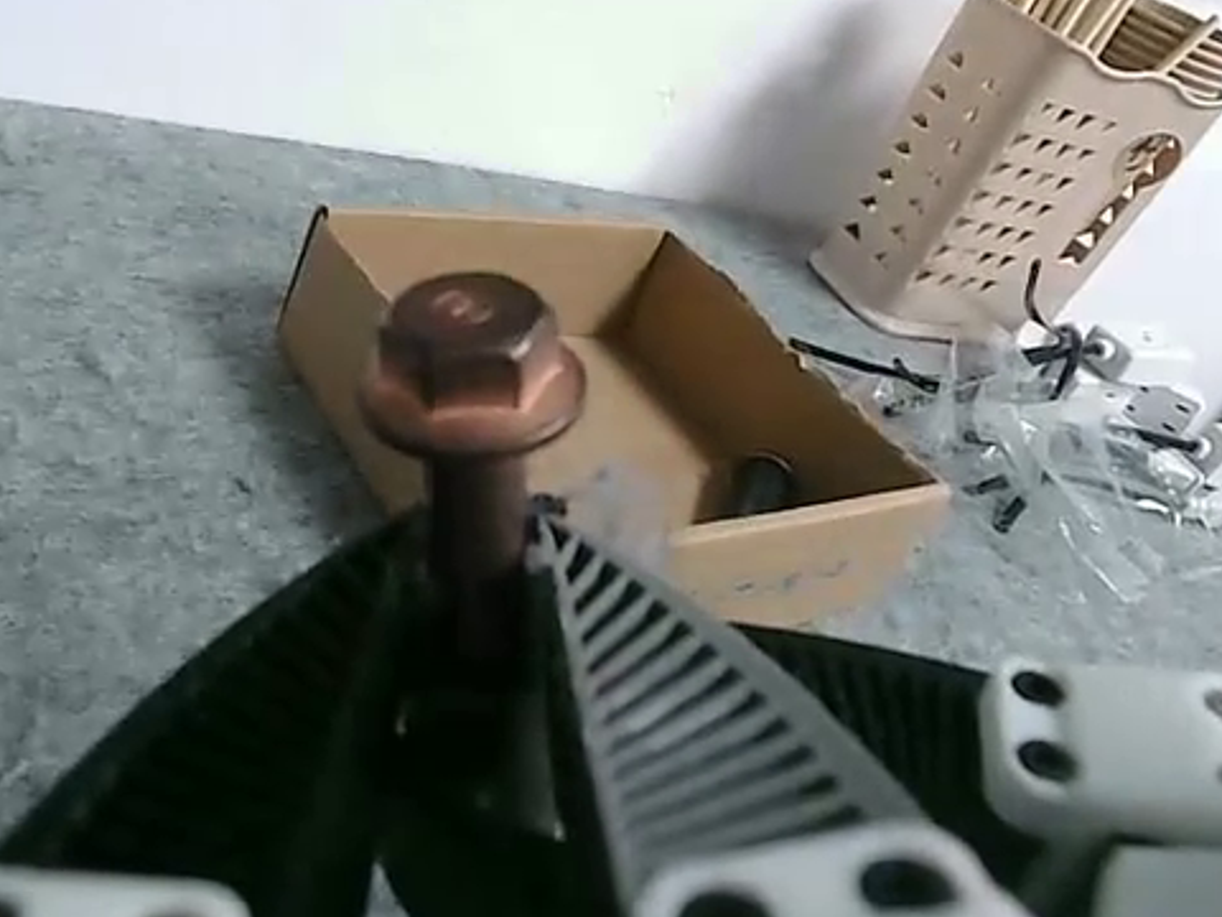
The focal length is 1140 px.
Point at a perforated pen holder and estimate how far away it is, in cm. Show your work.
Position in the image: (1022, 115)
Opposite edges: (928, 336), (1093, 58)
Size in the image = sqrt((1093 - 928)^2 + (336 - 58)^2) = 323 px
True size ≈ 15.6 cm
Depth = focal length * true size / size in the image = 1140 * 15.6 / 323 = 55.1 cm
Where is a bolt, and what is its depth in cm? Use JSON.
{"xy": [474, 373], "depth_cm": 10.3}
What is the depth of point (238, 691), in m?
0.100
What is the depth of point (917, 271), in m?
0.567
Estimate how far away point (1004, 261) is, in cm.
58.0
